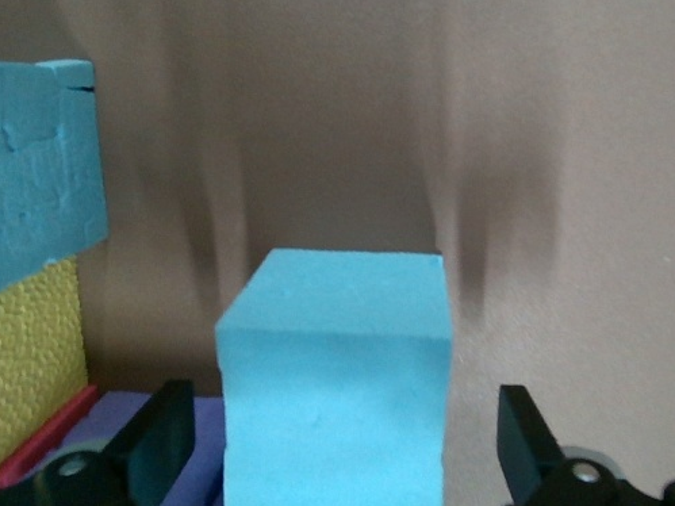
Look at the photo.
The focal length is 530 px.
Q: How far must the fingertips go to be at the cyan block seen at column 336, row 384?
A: 1.8 in.
